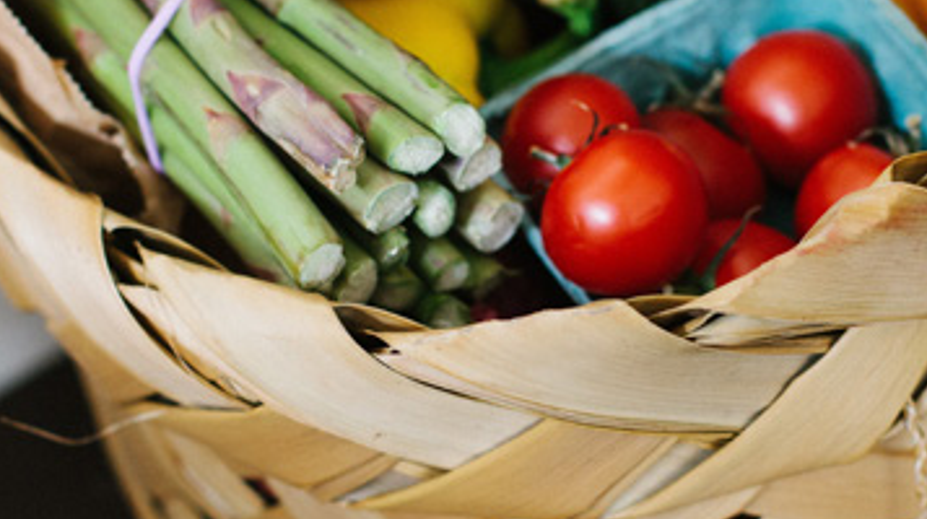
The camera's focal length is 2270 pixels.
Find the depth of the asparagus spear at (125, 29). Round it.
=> The asparagus spear at (125, 29) sits about 57 cm away.
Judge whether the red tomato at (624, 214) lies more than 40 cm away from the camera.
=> yep
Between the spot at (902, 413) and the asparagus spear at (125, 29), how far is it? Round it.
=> About 22 cm.
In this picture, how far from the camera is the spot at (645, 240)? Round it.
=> 53 cm from the camera.
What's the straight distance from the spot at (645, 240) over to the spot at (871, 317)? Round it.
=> Roughly 6 cm.
